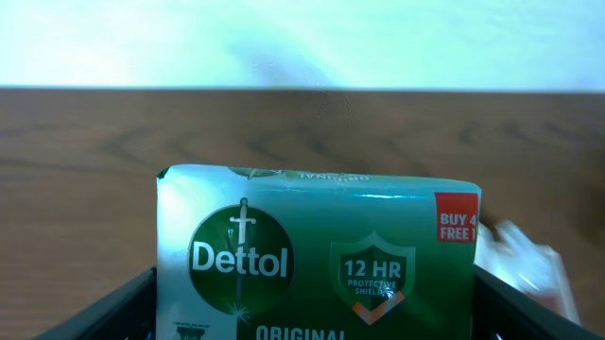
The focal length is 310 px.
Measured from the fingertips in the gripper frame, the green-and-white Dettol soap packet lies 0.00 metres right, 0.02 metres up and 0.01 metres back.
